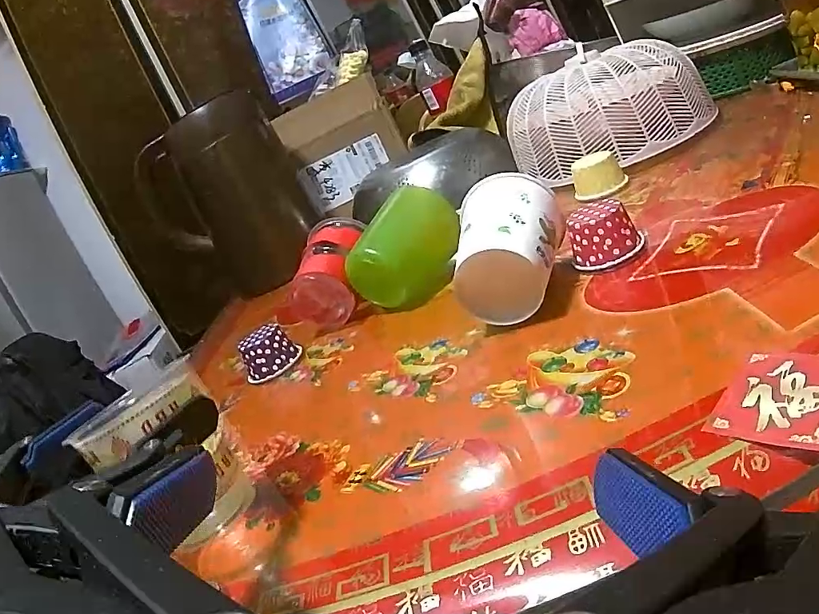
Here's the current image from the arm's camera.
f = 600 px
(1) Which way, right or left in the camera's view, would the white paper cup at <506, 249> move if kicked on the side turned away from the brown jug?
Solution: Left
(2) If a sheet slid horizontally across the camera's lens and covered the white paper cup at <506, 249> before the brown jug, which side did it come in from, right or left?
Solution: Right
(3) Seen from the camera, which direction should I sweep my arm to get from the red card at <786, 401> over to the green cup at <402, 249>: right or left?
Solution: Left
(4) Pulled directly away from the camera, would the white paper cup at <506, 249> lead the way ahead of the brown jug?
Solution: No
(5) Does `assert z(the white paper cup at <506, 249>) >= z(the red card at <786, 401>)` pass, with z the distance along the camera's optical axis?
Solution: Yes
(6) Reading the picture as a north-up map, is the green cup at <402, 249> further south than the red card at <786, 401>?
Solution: No
